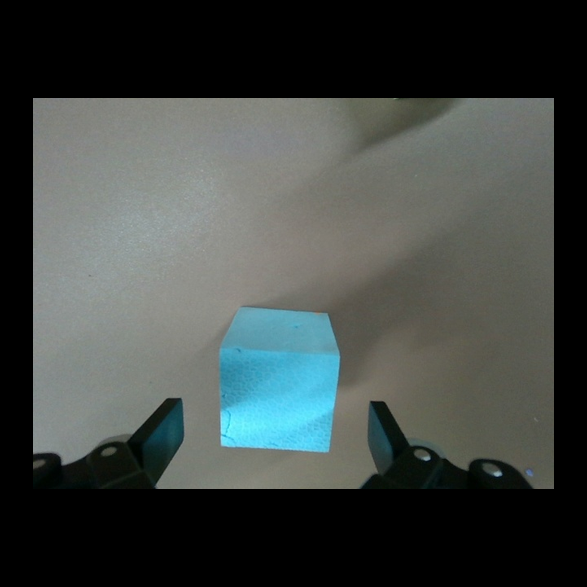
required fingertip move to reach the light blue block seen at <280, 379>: Right by 0.2 cm, then up by 2.3 cm, then back by 0.7 cm.
